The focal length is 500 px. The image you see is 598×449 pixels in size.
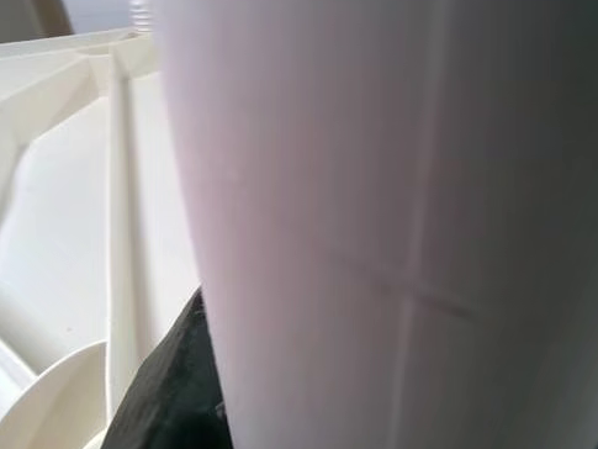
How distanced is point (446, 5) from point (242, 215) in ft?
0.09

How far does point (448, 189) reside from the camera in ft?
0.14

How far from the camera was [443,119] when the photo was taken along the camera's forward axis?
4.1 cm

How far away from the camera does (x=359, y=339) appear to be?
54mm

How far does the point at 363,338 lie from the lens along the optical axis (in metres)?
0.05

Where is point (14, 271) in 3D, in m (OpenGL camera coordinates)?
(-0.124, -0.021, -0.224)

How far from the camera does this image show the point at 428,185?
0.04 m

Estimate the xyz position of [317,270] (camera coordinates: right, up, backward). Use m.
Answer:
(0.002, -0.005, -0.051)

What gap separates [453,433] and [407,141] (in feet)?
0.12

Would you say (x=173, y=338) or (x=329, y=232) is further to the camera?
(x=173, y=338)

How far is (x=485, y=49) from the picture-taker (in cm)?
3.8

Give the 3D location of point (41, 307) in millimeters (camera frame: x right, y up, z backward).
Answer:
(-101, -32, -201)

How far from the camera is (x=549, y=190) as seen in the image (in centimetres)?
4.3

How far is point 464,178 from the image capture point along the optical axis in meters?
0.04

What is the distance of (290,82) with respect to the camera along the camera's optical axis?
1.68 inches

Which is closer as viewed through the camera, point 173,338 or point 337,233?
point 337,233

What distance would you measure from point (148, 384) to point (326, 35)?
0.05 metres

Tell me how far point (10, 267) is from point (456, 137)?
0.23m
